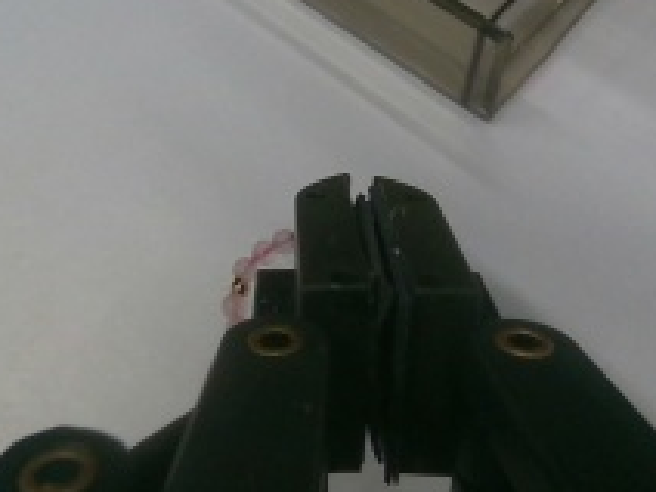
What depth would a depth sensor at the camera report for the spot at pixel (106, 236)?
15.0 cm
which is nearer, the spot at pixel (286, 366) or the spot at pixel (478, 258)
the spot at pixel (286, 366)
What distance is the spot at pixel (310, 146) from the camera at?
15.9 cm
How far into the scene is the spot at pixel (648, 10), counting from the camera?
17.4 cm
